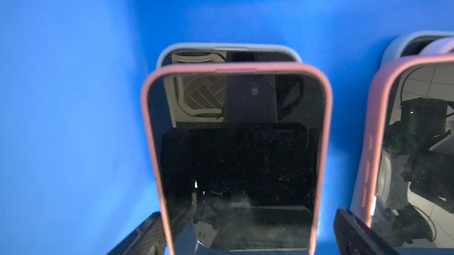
What's the along-axis gap between the gripper tips and the pink-cased phone near <381, 88> (cm)?
=> 1.7
How far is the pink-cased phone near <381, 88> laterally from where the fingertips are (cm)?
=> right 6.3
